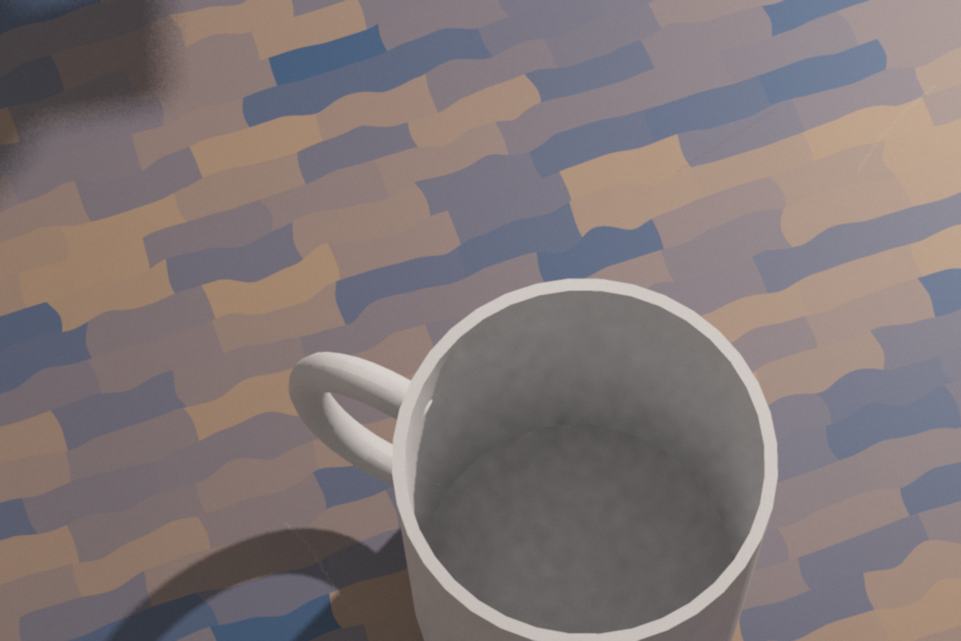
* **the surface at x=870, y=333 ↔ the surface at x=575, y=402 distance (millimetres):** 90
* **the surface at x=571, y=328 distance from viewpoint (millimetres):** 654
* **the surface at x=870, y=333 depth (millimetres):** 738
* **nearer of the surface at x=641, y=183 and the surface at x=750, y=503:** surface at x=750, y=503
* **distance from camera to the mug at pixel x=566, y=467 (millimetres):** 721
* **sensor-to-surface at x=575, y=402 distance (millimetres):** 708
